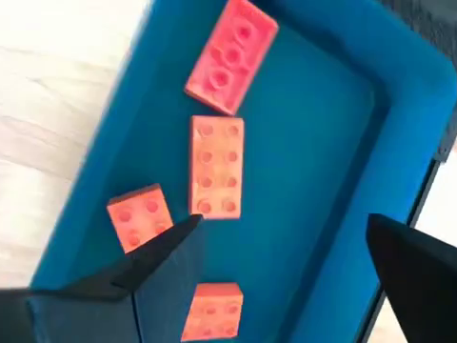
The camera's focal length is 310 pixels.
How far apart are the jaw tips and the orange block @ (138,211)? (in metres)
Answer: 0.101
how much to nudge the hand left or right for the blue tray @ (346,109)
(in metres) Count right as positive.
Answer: 0.059
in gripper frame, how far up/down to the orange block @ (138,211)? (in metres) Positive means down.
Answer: 0.026
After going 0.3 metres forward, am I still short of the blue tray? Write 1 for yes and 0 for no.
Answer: 0
